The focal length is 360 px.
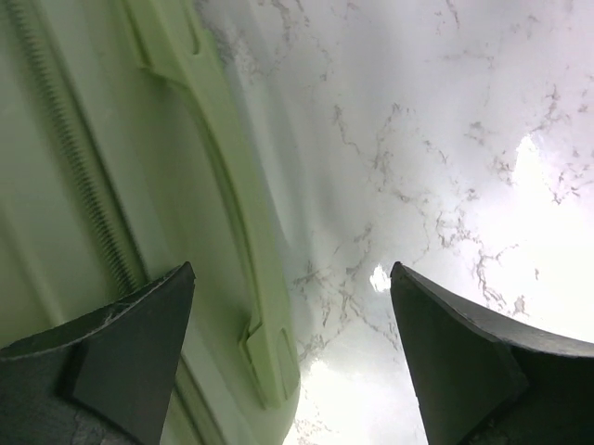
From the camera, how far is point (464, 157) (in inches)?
7.11

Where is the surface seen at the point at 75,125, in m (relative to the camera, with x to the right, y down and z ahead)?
(-0.067, -0.030, 0.109)

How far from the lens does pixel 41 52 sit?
102mm

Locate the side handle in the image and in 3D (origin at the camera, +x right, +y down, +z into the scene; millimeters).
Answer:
[233,213], at (-25, -4, 144)

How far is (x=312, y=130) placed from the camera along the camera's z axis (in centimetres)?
20.9

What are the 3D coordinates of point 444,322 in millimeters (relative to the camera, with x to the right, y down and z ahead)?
(39, 26, 95)

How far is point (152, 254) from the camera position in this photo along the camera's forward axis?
13.1cm

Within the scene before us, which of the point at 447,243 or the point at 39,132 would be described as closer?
the point at 39,132

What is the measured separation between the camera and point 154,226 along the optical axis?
133mm

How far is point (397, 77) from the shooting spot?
17.9 cm

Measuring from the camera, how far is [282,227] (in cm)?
24.5

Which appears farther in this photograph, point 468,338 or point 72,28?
point 72,28

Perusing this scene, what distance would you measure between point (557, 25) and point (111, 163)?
0.180 meters

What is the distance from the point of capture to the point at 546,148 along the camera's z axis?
16.5 centimetres

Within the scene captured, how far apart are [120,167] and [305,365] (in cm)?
22.6

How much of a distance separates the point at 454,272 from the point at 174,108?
0.169 metres

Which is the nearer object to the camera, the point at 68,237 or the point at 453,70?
the point at 68,237

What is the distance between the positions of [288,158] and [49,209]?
14.1 centimetres
